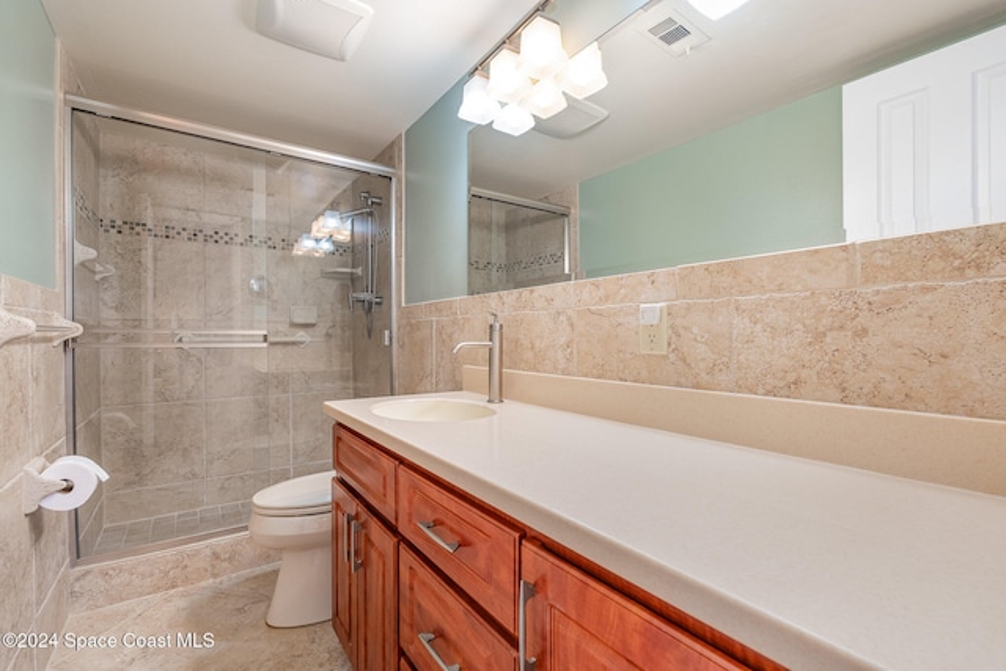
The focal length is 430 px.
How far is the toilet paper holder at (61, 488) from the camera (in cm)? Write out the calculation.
Opposite edges: (24, 484), (109, 478)
True span: about 23.4 cm
Span in the image = sqrt((109 - 24)^2 + (484 - 478)^2) = 85 px
Depth = focal length * true span / span in the image = 430 * 23.4 / 85 = 118.4 cm
